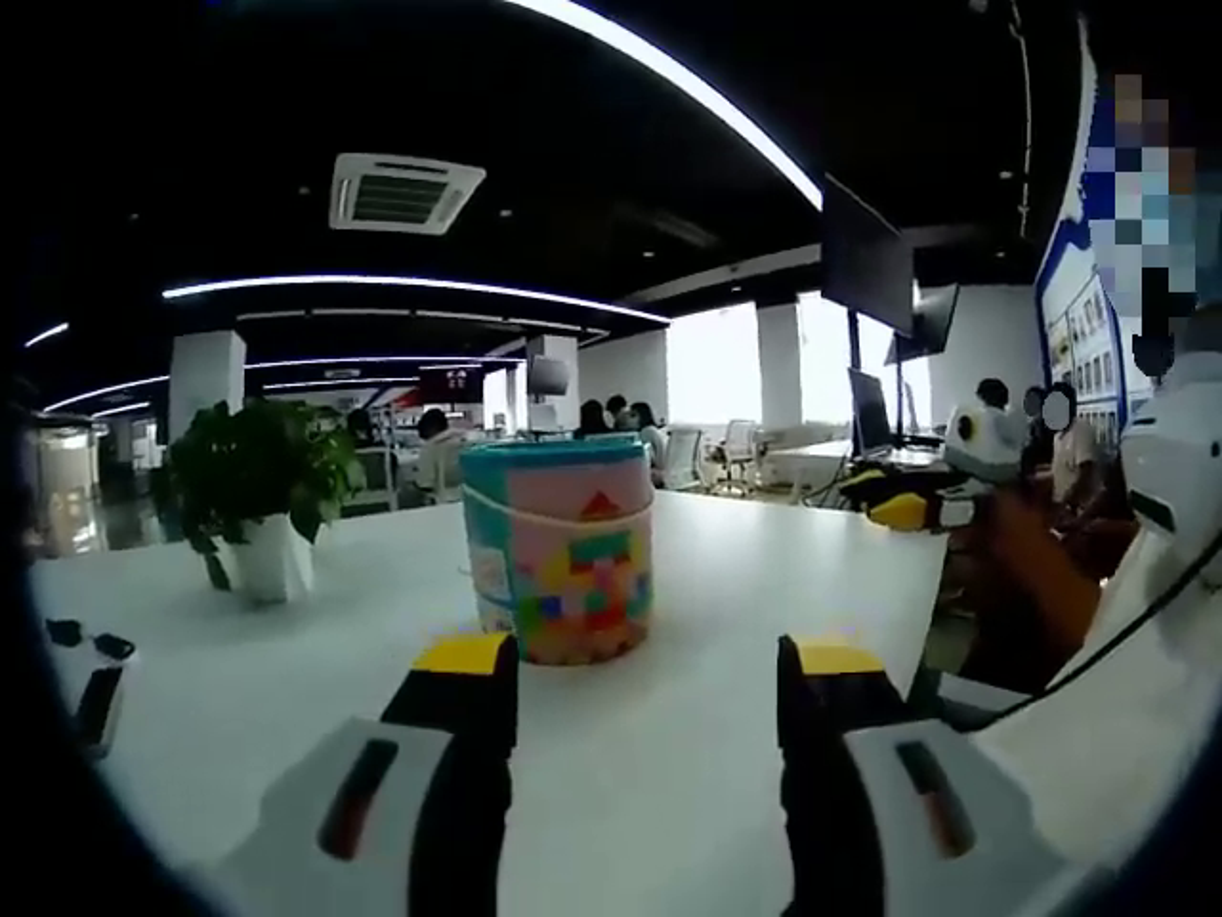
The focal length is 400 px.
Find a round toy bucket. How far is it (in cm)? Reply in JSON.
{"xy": [558, 511], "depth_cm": 32.4}
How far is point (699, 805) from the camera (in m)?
0.175
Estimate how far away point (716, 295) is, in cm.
520.6
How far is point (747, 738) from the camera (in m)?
0.233
